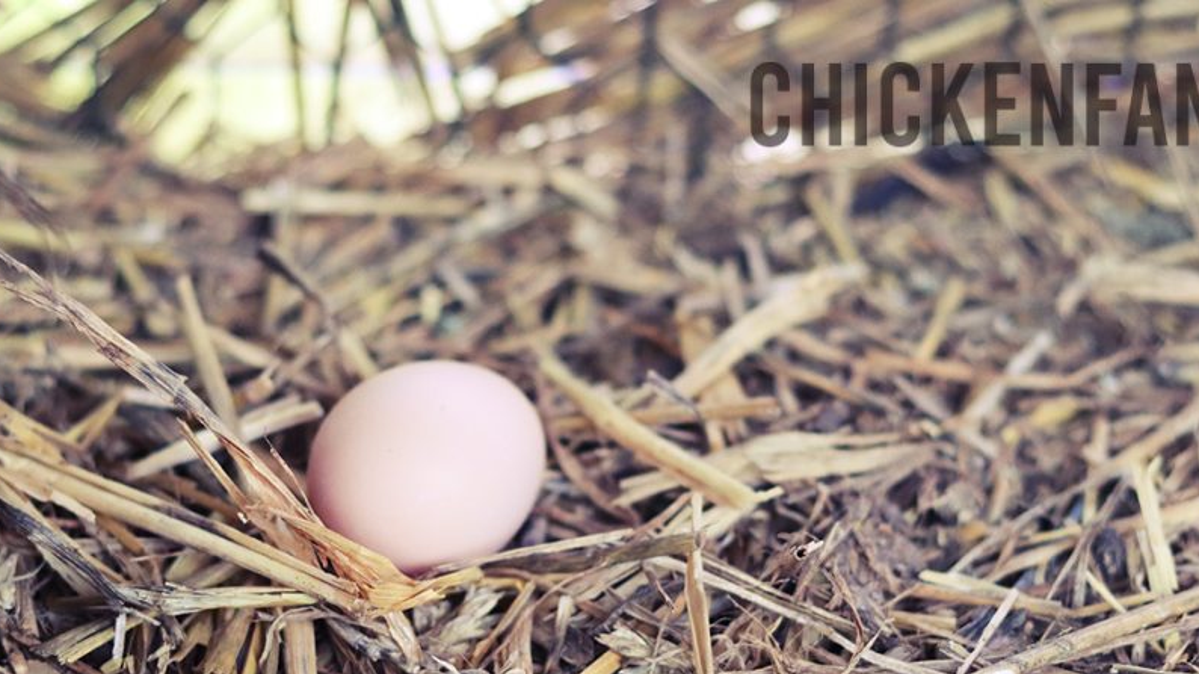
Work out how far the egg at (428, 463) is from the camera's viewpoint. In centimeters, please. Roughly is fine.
42
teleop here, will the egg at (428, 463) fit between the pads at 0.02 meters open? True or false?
false
